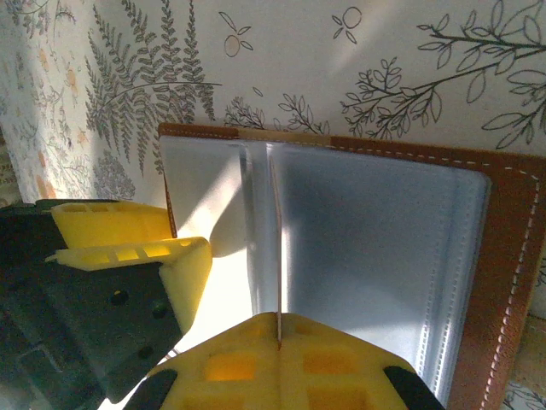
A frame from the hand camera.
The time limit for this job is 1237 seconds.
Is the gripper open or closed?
It's open.
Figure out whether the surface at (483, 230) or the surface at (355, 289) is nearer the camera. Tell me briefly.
The surface at (483, 230) is closer to the camera.
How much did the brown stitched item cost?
The photo can't show what it cost, so I can't tell.
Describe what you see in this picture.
Yellow and black gripper fingers reach over an open brown wallet or card holder with clear plastic sleeves, lying on a pale surface printed with ferns and leafy branches.
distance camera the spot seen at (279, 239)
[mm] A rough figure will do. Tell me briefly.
I'd estimate 128 millimetres.
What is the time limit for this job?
The time limit is 1237 seconds.
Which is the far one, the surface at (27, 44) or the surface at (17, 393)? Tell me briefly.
I think the surface at (27, 44).
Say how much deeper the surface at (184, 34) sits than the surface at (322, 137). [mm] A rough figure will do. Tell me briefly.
Around 33 millimetres deeper.
